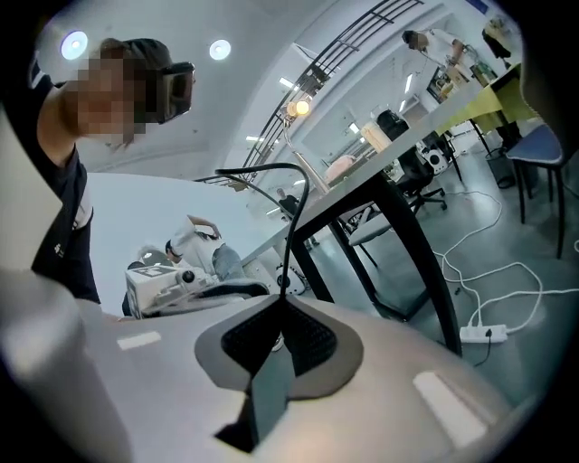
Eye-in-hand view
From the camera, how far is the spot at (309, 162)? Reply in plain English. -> The camera sees the spot at (309, 162) at a depth of 10.4 ft.
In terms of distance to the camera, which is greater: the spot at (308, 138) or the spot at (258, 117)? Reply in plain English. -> Between the spot at (258, 117) and the spot at (308, 138), the one that lies farther from the camera is the spot at (258, 117).
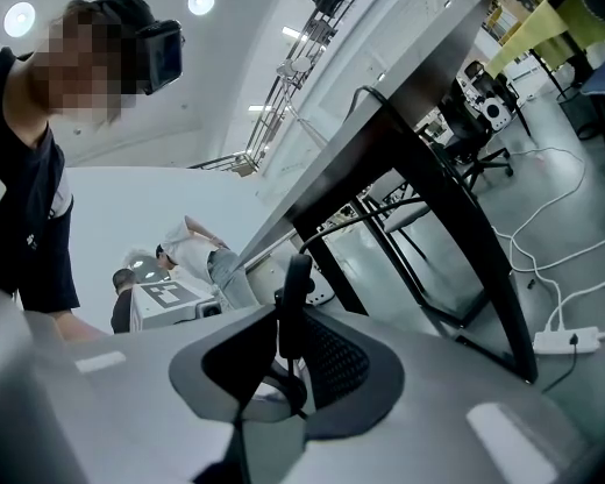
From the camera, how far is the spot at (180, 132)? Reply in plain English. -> The camera sees the spot at (180, 132) at a depth of 14.4 ft.
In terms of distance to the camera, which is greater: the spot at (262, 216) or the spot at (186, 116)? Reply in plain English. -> Between the spot at (186, 116) and the spot at (262, 216), the one that lies farther from the camera is the spot at (186, 116).
